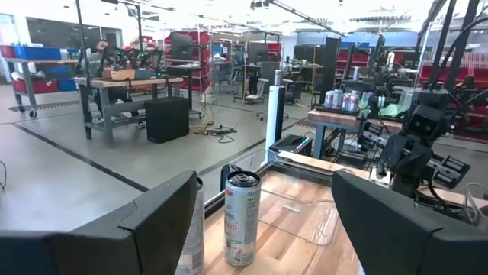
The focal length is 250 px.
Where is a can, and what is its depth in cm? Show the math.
Pixel: (242, 184)
Edge pixels: (224, 218), (258, 219)
Size in pixels = sqrt((258 - 224)**2 + (219 - 218)**2) = 34 px
Physical size ~ 5.4 cm
Depth = focal length * physical size / size in pixels = 250 * 5.4 / 34 = 39.7 cm
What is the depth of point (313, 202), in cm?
61.8
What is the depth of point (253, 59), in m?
5.167
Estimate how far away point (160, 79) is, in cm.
354.5
